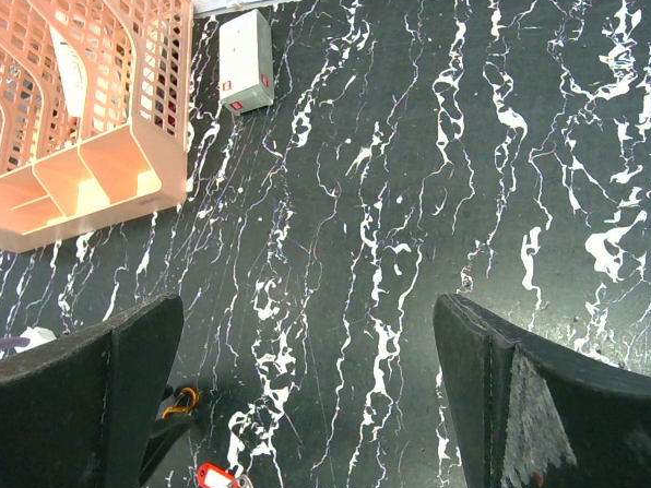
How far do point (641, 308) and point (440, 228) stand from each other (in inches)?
6.30

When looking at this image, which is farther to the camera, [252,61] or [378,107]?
[252,61]

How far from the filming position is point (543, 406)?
7.7 centimetres

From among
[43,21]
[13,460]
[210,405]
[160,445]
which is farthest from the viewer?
[43,21]

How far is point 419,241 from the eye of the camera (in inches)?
15.24

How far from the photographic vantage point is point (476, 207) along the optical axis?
0.374 m

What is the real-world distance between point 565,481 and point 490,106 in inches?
14.94

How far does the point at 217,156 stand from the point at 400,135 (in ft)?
0.741

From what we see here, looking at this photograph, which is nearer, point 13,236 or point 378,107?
point 378,107

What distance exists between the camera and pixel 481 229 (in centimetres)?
36.7

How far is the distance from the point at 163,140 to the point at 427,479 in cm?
44.7

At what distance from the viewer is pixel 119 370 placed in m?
0.101

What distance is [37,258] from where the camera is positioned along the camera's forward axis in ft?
2.033

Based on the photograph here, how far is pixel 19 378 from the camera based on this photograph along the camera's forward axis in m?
0.071

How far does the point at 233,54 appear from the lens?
0.508m

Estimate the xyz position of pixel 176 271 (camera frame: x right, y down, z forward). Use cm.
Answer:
(-17.3, 3.2, 50.1)

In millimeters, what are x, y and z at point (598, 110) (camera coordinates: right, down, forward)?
(227, -111, 353)

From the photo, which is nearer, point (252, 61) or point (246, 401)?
point (246, 401)

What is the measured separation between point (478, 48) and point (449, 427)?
348 millimetres

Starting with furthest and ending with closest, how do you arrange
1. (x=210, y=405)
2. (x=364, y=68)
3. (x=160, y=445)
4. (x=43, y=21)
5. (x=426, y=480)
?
(x=43, y=21)
(x=364, y=68)
(x=210, y=405)
(x=160, y=445)
(x=426, y=480)

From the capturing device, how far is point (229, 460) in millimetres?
408

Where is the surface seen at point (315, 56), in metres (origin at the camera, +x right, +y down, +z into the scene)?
(-0.012, -0.218, 0.500)

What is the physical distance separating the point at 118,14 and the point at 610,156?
519 millimetres
